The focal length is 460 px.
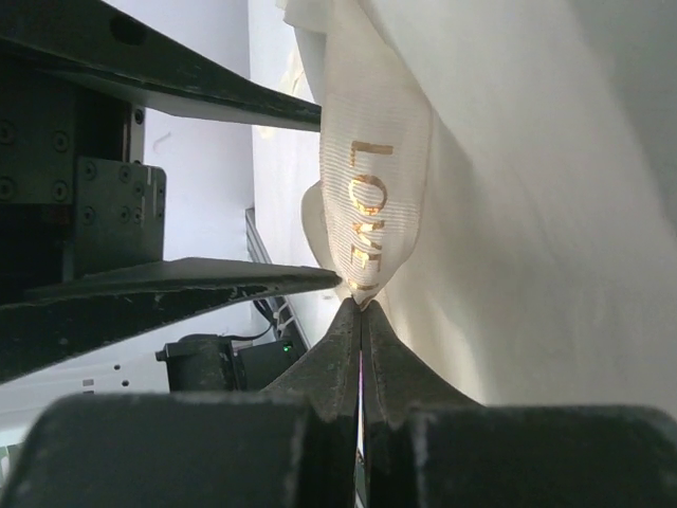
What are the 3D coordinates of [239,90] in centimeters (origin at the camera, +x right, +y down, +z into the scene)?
(-3.1, -5.1, 14.6)

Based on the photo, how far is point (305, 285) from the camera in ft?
0.559

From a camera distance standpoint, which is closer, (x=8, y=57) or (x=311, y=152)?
(x=8, y=57)

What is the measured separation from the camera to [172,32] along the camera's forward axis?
1.900 feet

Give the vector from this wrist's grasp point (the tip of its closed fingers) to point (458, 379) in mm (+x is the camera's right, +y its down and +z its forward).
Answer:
(44, 37, 44)

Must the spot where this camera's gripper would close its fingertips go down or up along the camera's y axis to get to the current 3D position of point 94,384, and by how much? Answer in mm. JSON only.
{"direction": "down", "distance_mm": 98}

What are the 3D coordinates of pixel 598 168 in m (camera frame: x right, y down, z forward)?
(0.074, -0.024, 0.124)

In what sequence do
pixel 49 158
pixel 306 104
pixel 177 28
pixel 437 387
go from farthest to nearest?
pixel 177 28
pixel 306 104
pixel 49 158
pixel 437 387

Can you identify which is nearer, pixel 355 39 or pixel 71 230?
pixel 355 39

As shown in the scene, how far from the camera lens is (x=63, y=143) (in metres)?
0.143

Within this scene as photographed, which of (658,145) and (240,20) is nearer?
(658,145)

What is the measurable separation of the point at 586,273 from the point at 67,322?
149mm

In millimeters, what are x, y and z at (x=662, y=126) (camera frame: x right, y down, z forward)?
(81, -32, 108)

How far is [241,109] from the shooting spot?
148 mm

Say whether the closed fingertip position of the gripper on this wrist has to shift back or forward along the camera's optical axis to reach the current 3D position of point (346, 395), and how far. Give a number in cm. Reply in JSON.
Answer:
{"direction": "back", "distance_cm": 7.3}

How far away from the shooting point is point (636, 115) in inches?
4.46

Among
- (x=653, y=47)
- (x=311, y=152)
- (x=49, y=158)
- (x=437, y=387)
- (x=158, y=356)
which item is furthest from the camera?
(x=158, y=356)

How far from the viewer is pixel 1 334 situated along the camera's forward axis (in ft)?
0.383

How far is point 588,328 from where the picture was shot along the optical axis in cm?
13.4

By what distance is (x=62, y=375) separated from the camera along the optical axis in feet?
1.331

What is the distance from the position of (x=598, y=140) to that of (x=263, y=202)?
0.525 metres

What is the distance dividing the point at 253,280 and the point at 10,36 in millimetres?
90

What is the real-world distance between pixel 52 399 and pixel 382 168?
0.397 meters

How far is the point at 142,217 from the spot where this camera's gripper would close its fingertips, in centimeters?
9.6

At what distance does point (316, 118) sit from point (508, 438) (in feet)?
0.476

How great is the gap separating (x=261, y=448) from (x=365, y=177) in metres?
0.091

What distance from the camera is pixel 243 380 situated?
1.598ft
